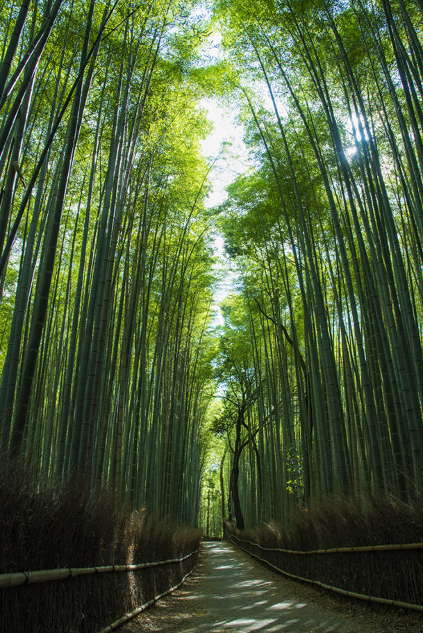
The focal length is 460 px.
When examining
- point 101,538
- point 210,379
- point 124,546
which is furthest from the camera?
point 210,379

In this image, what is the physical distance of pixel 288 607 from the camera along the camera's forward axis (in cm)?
351

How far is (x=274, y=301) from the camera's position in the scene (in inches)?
342

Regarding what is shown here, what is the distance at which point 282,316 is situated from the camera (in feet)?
34.7

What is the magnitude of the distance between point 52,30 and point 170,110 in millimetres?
1749

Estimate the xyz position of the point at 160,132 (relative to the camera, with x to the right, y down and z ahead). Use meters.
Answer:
(-0.65, -2.33, 5.90)

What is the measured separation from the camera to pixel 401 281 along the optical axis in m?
3.87

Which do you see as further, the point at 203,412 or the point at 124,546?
the point at 203,412

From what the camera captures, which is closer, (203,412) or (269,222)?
(269,222)

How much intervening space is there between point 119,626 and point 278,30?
6125mm

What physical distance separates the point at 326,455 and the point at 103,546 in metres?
3.58

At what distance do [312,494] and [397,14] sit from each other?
20.5 ft

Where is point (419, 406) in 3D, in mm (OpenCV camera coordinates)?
(1654, 713, 3655)

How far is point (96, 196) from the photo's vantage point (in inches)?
262

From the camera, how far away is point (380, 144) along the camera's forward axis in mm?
6243

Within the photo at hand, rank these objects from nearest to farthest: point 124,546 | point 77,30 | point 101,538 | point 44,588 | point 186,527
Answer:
point 44,588
point 101,538
point 124,546
point 77,30
point 186,527

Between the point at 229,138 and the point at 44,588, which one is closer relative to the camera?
the point at 44,588

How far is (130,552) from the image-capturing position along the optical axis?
10.7 feet

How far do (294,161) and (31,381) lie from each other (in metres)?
5.51

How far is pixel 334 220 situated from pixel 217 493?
3301 centimetres

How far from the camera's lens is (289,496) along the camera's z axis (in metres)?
10.3

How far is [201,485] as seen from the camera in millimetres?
25267

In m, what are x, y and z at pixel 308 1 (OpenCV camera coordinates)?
(1.00, -3.27, 4.82)
